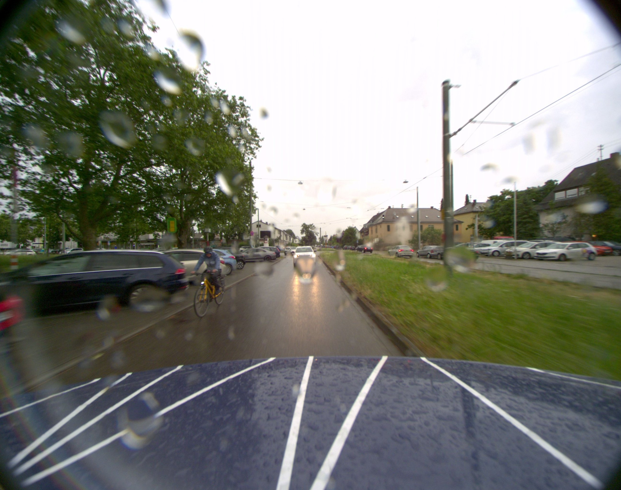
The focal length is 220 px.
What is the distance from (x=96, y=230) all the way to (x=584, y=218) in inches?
1986

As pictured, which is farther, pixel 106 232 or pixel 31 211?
pixel 106 232

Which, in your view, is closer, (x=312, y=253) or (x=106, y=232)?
(x=312, y=253)

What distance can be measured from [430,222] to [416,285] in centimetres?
5316

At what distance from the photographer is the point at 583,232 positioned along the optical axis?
28831 mm

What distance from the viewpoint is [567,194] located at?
32.6m

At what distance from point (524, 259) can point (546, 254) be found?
1746mm

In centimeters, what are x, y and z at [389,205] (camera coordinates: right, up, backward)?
(2060, 1112, -5780)

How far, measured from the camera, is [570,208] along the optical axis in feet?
105

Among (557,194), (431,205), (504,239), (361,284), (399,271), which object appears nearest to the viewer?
(361,284)

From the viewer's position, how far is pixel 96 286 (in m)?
5.06

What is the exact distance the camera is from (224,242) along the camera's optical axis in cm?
6545

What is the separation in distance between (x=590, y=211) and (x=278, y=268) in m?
39.1

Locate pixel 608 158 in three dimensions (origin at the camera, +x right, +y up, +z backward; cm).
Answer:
(4375, 1306, -3219)

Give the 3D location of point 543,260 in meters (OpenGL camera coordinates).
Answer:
(19.61, -1.08, -18.49)

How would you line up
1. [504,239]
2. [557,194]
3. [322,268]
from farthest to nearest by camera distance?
[557,194], [504,239], [322,268]

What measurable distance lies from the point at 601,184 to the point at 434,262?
100 ft

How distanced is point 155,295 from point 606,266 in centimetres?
2395

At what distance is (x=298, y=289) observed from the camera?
8369 mm

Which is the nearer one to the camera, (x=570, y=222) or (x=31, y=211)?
(x=31, y=211)

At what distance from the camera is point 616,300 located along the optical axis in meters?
5.72

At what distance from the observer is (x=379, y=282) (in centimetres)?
742

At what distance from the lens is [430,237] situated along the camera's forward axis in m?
52.8
